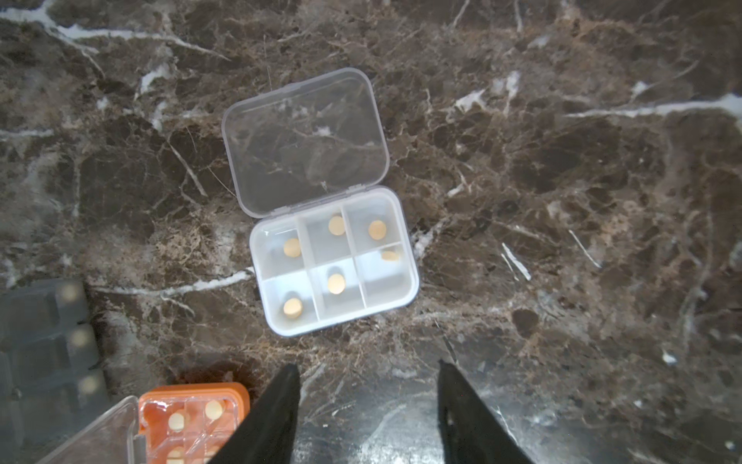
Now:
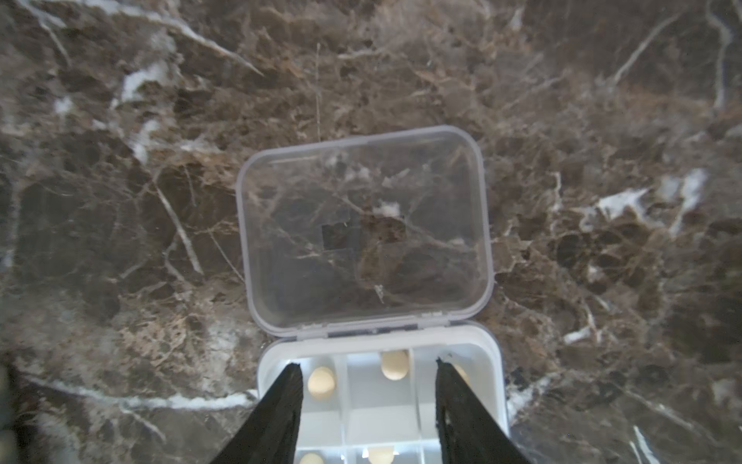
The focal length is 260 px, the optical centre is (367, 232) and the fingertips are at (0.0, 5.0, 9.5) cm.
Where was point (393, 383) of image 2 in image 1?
[338, 237]
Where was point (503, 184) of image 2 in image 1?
[394, 102]
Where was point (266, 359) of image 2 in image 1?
[253, 234]
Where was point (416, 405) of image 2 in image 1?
[353, 251]
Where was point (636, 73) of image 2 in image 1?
[466, 18]
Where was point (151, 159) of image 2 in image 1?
[164, 127]
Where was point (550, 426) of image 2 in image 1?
[448, 253]
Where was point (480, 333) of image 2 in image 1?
[386, 191]
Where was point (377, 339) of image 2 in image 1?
[322, 207]
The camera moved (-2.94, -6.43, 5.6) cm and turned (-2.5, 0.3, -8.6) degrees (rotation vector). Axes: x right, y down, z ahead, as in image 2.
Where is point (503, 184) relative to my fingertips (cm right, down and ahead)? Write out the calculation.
Match in image 1: (394, 102)
Lens distortion: small, but non-square pixels can throw off triangulation
Depth by eye ≈ 11.1 cm
Right of the camera = (x − centre x) × depth ÷ focal length = (503 − 367) × 11.1 ÷ 260 = 5.8 cm
Down from the camera = (y − centre y) × depth ÷ focal length = (184 − 232) × 11.1 ÷ 260 = -2.0 cm
Offset = (right, down, depth) − fingertips = (5.8, -2.0, 11.1) − (0.0, 5.0, 9.5) = (5.8, -7.0, 1.6) cm
Between the fingers? no
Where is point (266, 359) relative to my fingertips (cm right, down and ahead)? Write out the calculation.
Match in image 1: (253, 234)
Lens distortion: small
With the camera's turn undone = (253, 234) rotated by (2.5, -0.3, 8.6) degrees = (253, 205)
Parallax in y = 205 − 359 = -154 px
Pixels from centre = 205 − 232 = -27 px
Depth = (focal length × move down − pixels from centre × move ahead) ÷ parallax = (260 × (-6.43) − (-27) × 5.6) ÷ (-154) = (-1671.8 − (-151.2)) ÷ (-154) = -1520.6 ÷ (-154) = 9.9 cm
Right of the camera ≈ -3.8 cm
Down from the camera ≈ 4.5 cm
Offset = (right, down, depth) − fingertips = (-3.8, 4.5, 9.9) − (0.0, 5.0, 9.5) = (-3.8, -0.5, 0.4) cm
Between the fingers? maybe
